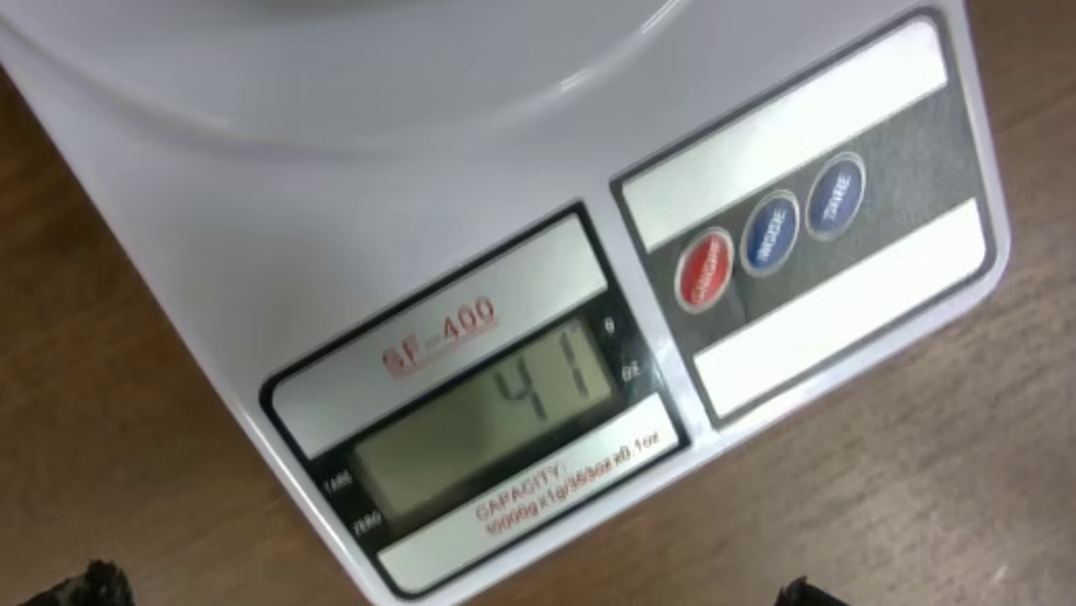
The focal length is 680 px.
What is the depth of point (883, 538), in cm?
16.6
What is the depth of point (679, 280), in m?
0.13
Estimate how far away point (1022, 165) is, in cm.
15.2
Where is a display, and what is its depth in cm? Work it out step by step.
Pixel: (529, 394)
Opposite edges: (367, 488), (598, 355)
Span in pixels = √((598 - 367)² + (488 - 355)²) = 267 px
True span ≈ 5.1 cm
Depth = focal length × true span / span in pixels = 680 × 5.1 / 267 = 13.0 cm
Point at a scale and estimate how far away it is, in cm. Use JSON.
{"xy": [533, 232], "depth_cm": 12.1}
